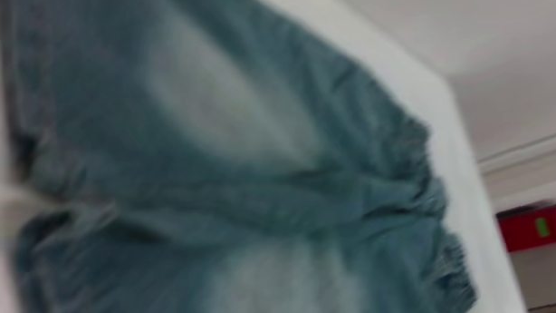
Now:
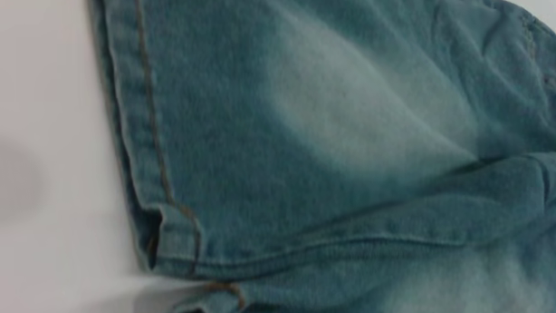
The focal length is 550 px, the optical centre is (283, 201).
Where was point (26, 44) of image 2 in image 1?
out of view
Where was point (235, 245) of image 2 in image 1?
[104, 181]
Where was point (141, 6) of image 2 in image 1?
out of view
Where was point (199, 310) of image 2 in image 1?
[67, 214]
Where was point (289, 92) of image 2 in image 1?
[166, 77]
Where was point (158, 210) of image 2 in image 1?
[38, 133]
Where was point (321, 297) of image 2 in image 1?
[174, 228]
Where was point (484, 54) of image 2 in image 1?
[332, 95]
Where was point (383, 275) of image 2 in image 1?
[228, 231]
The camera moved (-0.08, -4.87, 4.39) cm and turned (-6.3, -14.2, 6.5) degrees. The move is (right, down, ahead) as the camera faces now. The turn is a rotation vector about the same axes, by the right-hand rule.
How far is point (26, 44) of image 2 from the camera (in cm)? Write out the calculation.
In image 1: out of view, so can't triangulate
Depth by eye ≈ 20.4 cm
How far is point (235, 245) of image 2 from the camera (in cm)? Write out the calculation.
In image 1: (104, 181)
Lens distortion: small
Without the rotation = (104, 181) rotated by (6.3, 14.2, -6.5) degrees = (241, 134)
Parallax in y = 134 - 245 = -111 px
Pixels from centre = 134 - 201 = -67 px
Depth = (focal length × move down - pixels from centre × move ahead) / parallax = (550 × (-4.87) - (-67) × 4.39) / (-111) = (-2678.5 - (-294.13)) / (-111) = -2384.37 / (-111) = 21.5 cm
